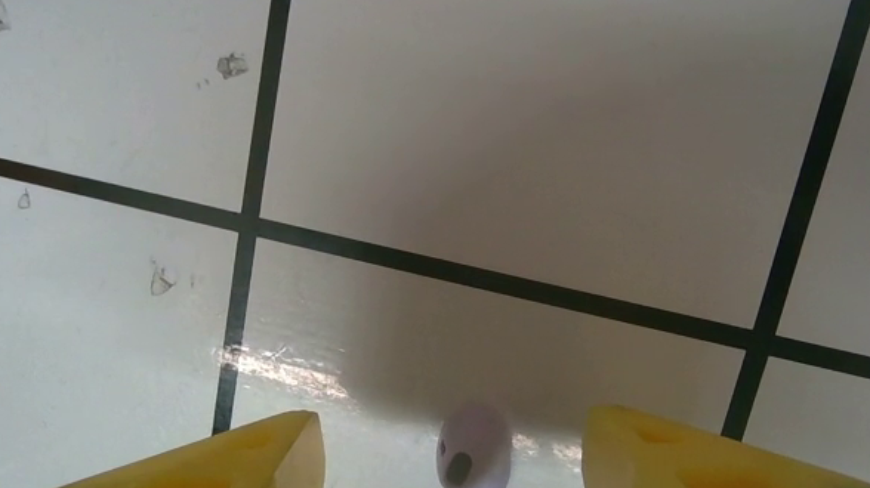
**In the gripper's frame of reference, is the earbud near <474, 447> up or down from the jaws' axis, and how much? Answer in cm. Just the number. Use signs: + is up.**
-1.3

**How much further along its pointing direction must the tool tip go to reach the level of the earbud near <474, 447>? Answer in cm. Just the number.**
1.1

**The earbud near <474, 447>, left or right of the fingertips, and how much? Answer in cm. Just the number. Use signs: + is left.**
-0.4

